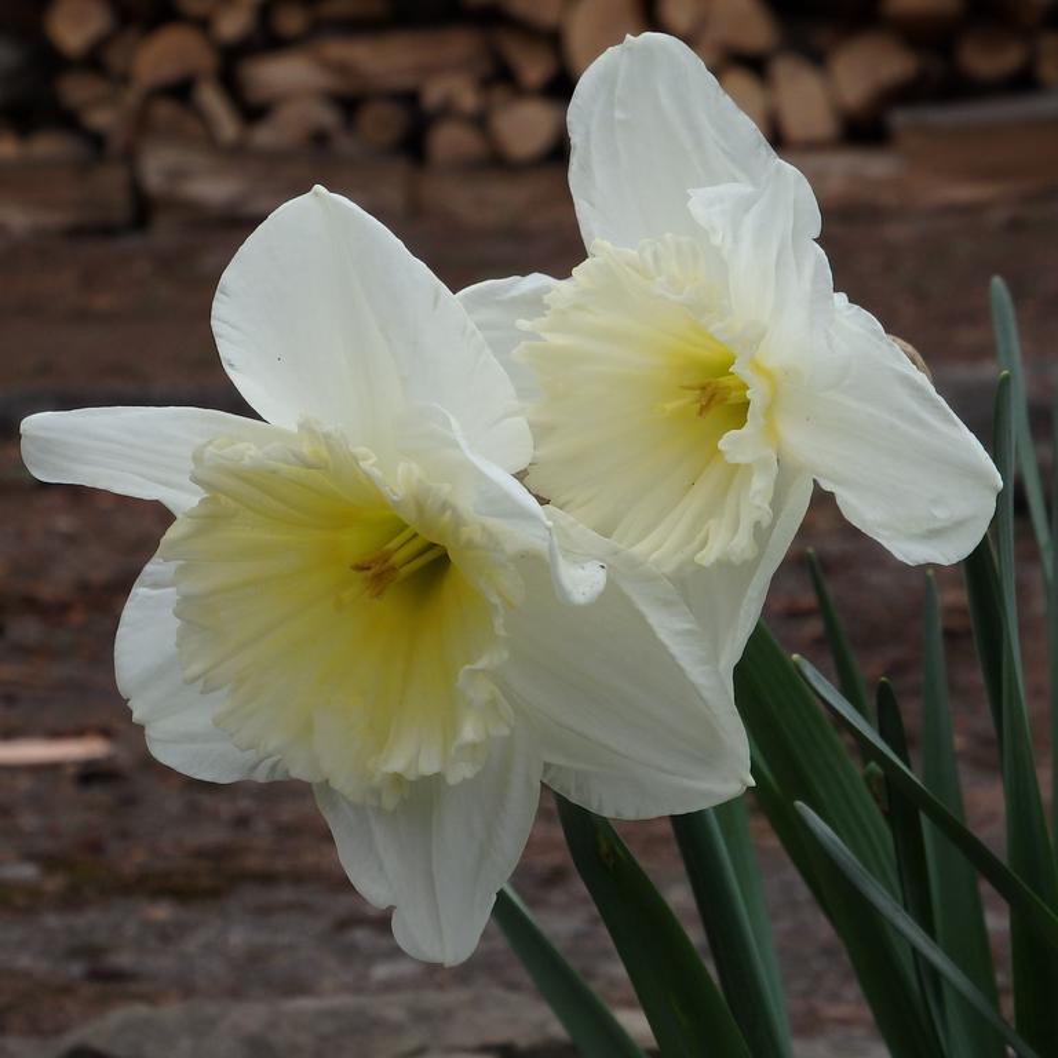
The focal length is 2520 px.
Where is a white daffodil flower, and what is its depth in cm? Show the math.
Pixel: (391, 586)
Edge pixels: (215, 305), (606, 812)
Size in pixels = sqrt((606 - 215)^2 + (812 - 305)^2) = 640 px
True size ≈ 8.2 cm
Distance = focal length * true size / size in pixels = 2520 * 8.2 / 640 = 32.3 cm
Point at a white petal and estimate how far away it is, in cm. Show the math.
Pixel: (356, 331)
Edge pixels: (234, 259), (529, 438)
Size in pixels = sqrt((529 - 234)^2 + (438 - 259)^2) = 345 px
True size ≈ 4.4 cm
Distance = focal length * true size / size in pixels = 2520 * 4.4 / 345 = 32.1 cm
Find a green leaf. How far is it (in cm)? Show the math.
Pixel: (847, 806)
Edge pixels: (752, 637), (918, 1054)
Size in pixels = sqrt((918 - 752)^2 + (1054 - 637)^2) = 449 px
True size ≈ 6.9 cm
Distance = focal length * true size / size in pixels = 2520 * 6.9 / 449 = 38.7 cm
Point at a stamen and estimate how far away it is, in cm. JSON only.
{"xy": [397, 561], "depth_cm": 32.1}
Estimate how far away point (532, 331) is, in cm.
32.5
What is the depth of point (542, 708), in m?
0.321
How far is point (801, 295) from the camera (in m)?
0.308
